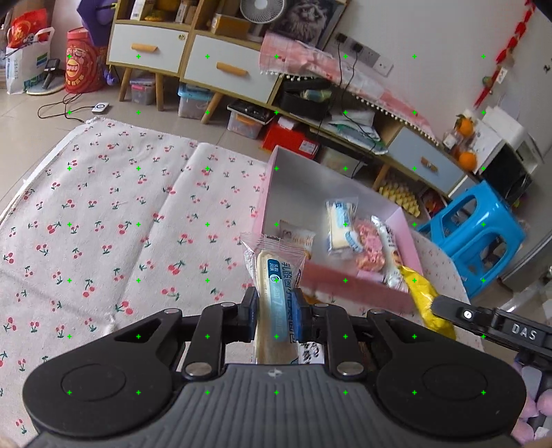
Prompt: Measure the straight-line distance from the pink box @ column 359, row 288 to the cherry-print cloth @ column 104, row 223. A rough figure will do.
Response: roughly 29 cm

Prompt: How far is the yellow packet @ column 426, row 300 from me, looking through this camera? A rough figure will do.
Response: roughly 19 cm

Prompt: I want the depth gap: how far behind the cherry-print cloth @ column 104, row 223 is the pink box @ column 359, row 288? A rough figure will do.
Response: roughly 5 cm

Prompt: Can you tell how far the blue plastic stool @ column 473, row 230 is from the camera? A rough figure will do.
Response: roughly 78 cm

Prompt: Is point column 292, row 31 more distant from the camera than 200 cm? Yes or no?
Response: no

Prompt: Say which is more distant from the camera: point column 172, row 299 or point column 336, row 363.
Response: point column 172, row 299

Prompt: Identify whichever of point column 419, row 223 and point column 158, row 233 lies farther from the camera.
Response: point column 419, row 223

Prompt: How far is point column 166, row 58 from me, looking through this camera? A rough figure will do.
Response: roughly 76 cm

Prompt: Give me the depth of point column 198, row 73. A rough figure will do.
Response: roughly 82 cm

